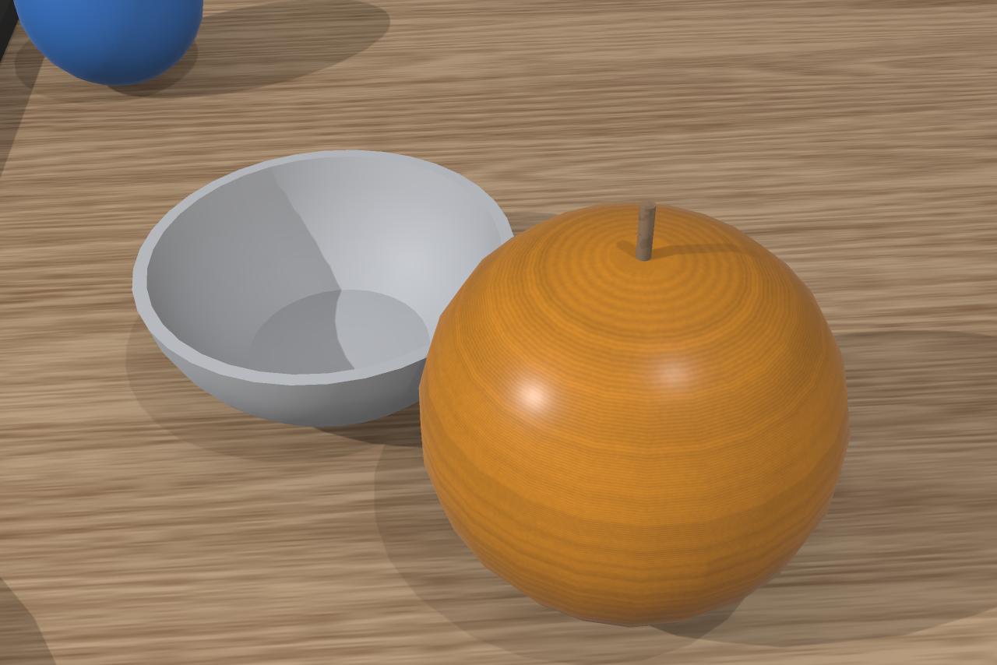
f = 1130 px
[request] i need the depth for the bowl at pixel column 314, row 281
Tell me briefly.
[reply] Close to 281 mm.
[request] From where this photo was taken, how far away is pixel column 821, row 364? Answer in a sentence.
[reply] I'd estimate 181 mm.
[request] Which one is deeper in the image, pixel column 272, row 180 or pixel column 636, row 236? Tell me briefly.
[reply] Pixel column 272, row 180, by depth.
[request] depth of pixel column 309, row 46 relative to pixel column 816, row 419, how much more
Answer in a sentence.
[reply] The gap is 208 mm.
